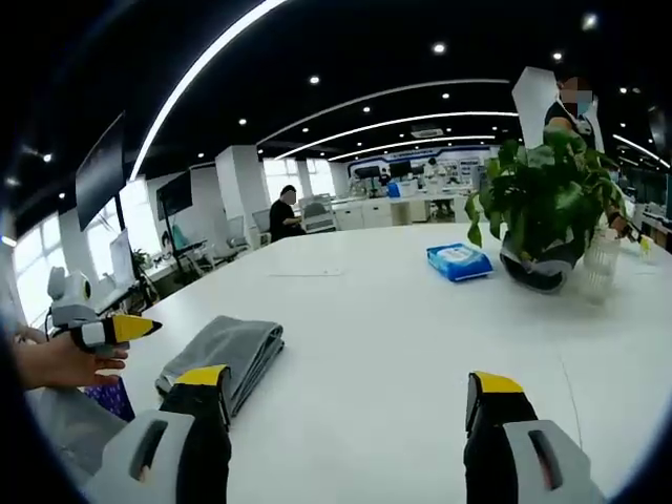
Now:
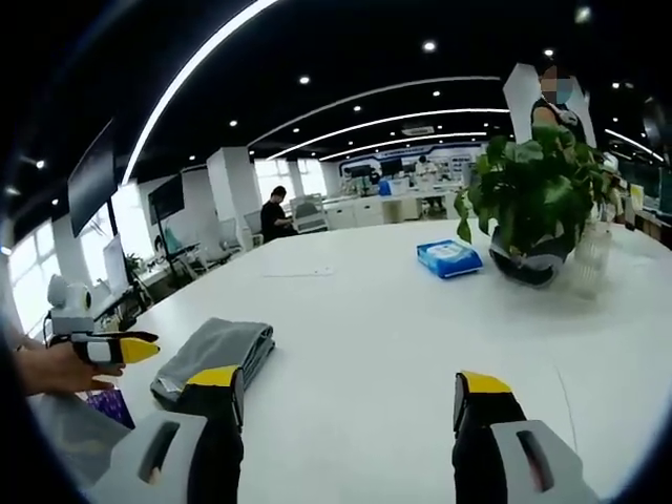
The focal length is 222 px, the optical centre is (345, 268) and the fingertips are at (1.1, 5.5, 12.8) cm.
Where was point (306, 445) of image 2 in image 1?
[313, 444]
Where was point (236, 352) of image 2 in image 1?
[245, 351]
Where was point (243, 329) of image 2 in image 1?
[252, 328]
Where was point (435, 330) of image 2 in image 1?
[445, 332]
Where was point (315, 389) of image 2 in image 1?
[325, 388]
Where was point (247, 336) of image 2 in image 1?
[256, 335]
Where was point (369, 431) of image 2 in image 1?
[378, 431]
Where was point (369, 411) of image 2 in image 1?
[378, 411]
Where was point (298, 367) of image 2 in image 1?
[306, 366]
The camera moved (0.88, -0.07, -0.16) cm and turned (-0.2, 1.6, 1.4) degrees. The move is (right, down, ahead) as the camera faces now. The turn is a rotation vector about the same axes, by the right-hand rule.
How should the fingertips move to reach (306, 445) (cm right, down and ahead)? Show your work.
Match in image 1: (313, 444)
Lens distortion: too large to triangulate
Depth ~ 16.3 cm
Right of the camera ~ -3.8 cm
Down from the camera ~ 17.3 cm
From the fingertips = (right, down, depth) - fingertips = (-3.8, 17.3, 16.3) - (1.1, 5.5, 12.8) = (-4.9, 11.8, 3.5) cm
Between the fingers? no
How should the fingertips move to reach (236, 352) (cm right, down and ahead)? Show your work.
Match in image 1: (245, 351)
Lens distortion: too large to triangulate
Depth ~ 27.1 cm
Right of the camera ~ -15.3 cm
Down from the camera ~ 11.8 cm
From the fingertips = (right, down, depth) - fingertips = (-15.3, 11.8, 27.1) - (1.1, 5.5, 12.8) = (-16.4, 6.3, 14.3) cm
Between the fingers? no
